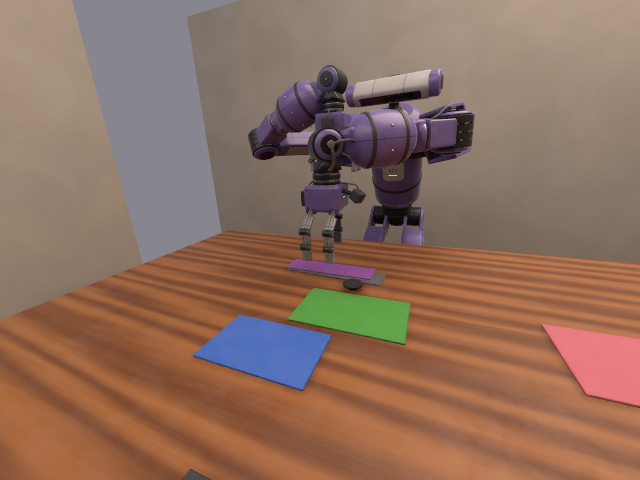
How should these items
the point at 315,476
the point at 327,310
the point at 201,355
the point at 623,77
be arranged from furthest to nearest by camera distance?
the point at 623,77 > the point at 327,310 > the point at 201,355 > the point at 315,476

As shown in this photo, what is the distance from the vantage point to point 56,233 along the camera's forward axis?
4.843 feet

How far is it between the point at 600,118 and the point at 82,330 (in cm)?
240.0

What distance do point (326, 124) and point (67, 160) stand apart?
164.9 centimetres

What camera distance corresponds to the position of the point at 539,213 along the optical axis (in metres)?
1.720

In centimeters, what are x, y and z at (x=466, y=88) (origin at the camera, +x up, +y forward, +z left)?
(96.0, 166.6, -92.8)

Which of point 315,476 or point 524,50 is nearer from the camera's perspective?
point 315,476

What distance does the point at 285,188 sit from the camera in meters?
2.354

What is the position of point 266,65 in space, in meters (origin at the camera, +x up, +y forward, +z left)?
(1.386, 2.089, 0.425)

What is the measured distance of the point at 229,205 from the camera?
2646 mm

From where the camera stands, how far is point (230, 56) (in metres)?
2.176

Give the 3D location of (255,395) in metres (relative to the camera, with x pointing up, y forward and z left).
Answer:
(-0.190, 0.321, 0.079)

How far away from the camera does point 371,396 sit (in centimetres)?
31.4

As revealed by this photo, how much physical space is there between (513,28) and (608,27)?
432mm

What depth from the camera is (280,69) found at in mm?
2058

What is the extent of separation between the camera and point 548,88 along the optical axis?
152.6 cm

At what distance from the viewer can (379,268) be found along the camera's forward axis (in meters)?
0.660

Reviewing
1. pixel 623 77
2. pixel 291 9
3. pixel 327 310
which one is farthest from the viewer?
pixel 291 9

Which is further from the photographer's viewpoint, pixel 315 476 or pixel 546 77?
pixel 546 77

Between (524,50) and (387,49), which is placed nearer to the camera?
(524,50)

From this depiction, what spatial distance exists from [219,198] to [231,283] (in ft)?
7.445

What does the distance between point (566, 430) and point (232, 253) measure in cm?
76.4

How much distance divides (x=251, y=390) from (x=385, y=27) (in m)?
2.174
